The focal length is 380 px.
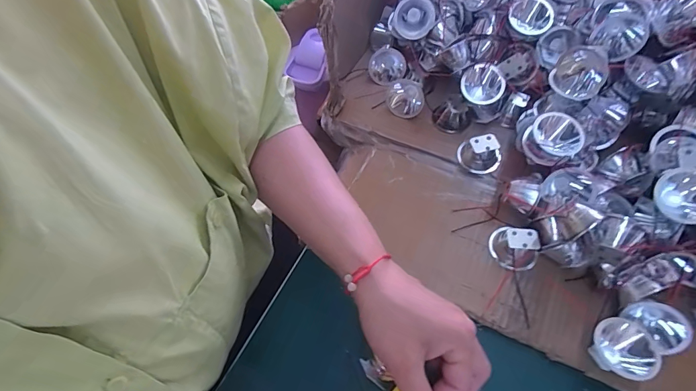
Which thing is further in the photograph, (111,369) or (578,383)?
(578,383)

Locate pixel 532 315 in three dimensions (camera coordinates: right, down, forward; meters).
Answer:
(0.158, 0.103, 0.323)

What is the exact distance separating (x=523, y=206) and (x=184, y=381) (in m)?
0.316

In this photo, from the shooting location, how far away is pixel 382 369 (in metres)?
0.287

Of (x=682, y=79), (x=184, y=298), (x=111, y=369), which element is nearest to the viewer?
(x=111, y=369)

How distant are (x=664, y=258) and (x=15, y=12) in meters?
0.454

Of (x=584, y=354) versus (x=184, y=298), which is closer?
(x=184, y=298)

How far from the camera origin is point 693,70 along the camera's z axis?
12.98 inches

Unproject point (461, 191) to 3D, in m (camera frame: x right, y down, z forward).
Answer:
(0.118, -0.004, 0.394)

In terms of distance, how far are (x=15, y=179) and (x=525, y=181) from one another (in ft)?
1.182

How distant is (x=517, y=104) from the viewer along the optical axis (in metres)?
0.418

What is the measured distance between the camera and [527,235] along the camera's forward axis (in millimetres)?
339

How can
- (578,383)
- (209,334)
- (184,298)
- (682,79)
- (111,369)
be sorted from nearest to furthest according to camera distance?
(111,369), (184,298), (209,334), (578,383), (682,79)

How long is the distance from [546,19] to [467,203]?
207 millimetres

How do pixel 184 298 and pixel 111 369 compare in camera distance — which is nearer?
pixel 111 369

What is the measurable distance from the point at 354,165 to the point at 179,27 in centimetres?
25.0

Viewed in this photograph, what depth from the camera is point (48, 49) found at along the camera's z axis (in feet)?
0.548

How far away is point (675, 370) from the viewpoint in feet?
0.965

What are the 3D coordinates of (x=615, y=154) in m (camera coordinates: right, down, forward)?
(0.240, -0.037, 0.339)

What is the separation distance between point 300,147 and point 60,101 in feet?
0.561

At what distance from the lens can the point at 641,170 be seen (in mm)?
341

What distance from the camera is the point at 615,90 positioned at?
373 millimetres

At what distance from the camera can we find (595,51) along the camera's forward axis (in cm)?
33.9
